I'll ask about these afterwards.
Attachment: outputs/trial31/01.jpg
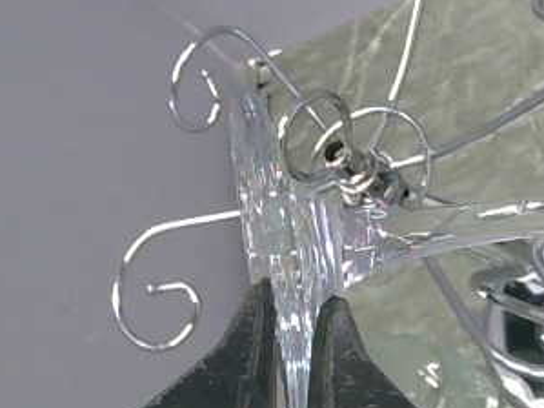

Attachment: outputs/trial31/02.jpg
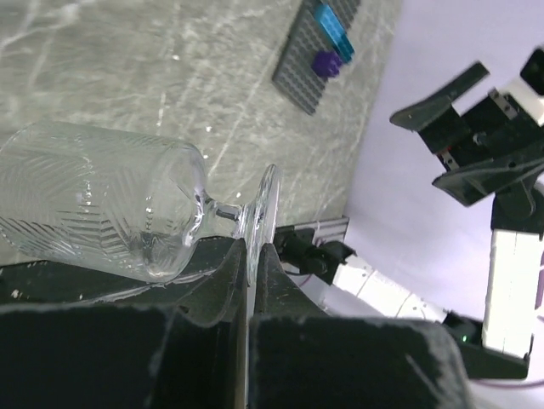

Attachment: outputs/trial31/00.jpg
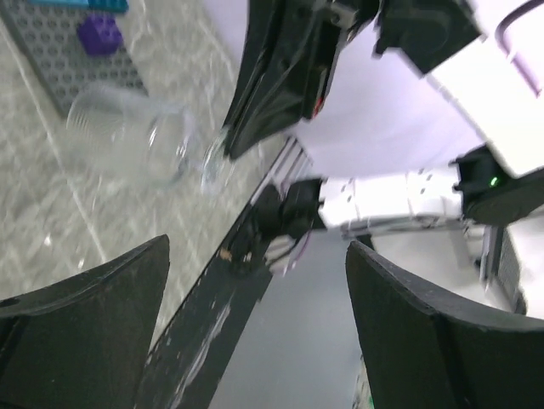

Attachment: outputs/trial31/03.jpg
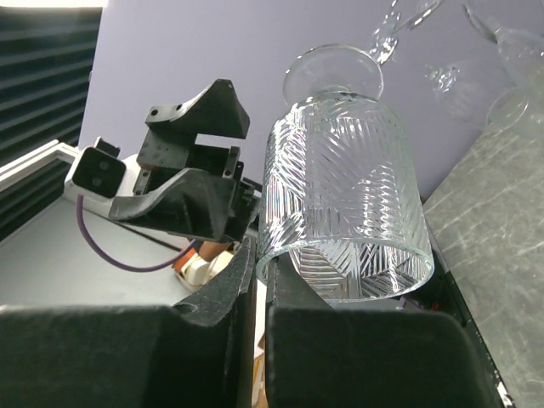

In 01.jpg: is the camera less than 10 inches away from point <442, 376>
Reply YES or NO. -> NO.
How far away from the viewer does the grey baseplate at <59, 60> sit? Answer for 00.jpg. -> ~15 inches.
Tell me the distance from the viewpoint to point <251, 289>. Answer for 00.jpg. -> ~22 inches.
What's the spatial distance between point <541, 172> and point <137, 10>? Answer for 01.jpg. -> ~17 inches.
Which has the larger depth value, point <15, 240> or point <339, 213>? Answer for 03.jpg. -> Point <15, 240>.
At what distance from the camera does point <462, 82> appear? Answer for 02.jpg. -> ~15 inches.
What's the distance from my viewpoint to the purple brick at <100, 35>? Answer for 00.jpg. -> ~15 inches.
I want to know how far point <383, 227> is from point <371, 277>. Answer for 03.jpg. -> ~2 inches.
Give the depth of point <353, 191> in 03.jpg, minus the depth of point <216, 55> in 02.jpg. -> -13 inches.
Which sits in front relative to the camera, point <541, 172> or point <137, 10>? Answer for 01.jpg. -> Point <541, 172>.
